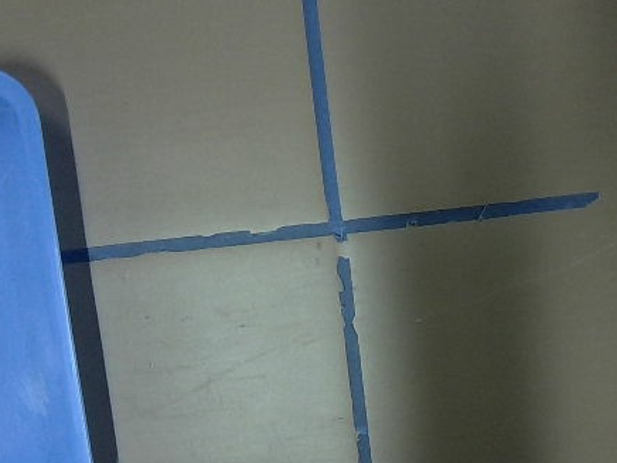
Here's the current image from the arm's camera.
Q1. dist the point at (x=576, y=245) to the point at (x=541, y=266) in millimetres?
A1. about 29 mm

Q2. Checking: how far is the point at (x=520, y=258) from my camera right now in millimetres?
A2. about 459 mm

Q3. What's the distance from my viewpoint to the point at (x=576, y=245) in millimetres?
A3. about 454 mm

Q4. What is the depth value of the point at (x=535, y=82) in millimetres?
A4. about 443 mm

